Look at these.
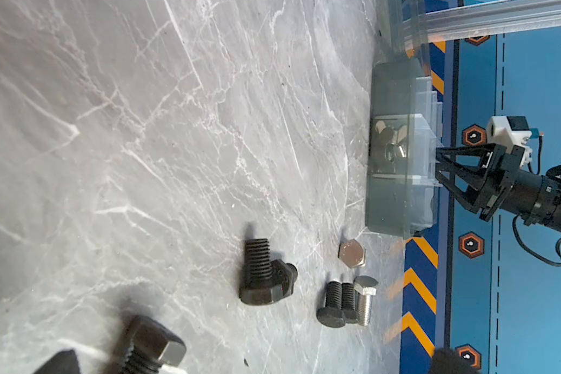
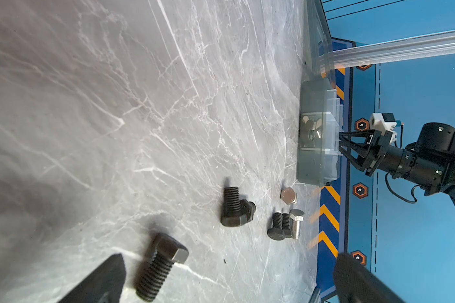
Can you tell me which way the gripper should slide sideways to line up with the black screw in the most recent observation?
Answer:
Left.
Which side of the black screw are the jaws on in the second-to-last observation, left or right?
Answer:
Right.
